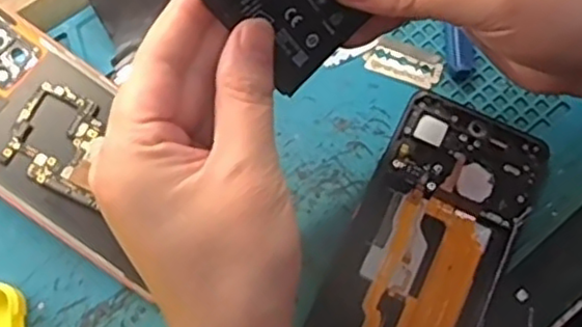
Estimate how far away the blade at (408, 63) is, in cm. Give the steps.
Edge pixels: (365, 53), (440, 79)
Physical span ≈ 4.3 cm
Span in pixels = √((440 − 365)² + (79 − 53)²) = 79 px
Focal length ≈ 690 px
Depth = focal length × physical span ÷ span in pixels = 690 × 4.3 ÷ 79 = 37.6 cm
